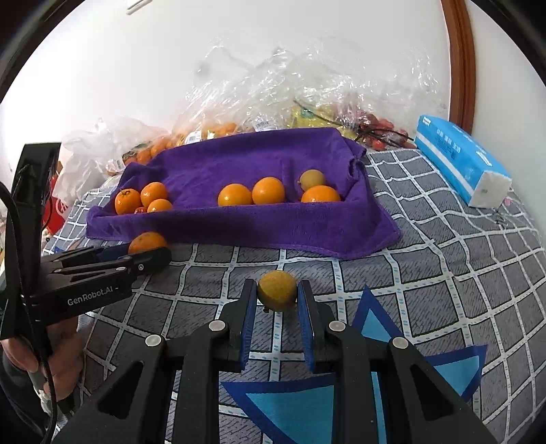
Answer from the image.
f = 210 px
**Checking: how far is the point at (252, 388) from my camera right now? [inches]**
3.8in

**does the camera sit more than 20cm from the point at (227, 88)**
yes

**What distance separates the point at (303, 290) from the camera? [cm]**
10.3cm

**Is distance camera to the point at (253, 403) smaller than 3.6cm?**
no

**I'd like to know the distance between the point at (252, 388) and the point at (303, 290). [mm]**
66mm

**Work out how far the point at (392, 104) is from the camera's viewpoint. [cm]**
30.7cm

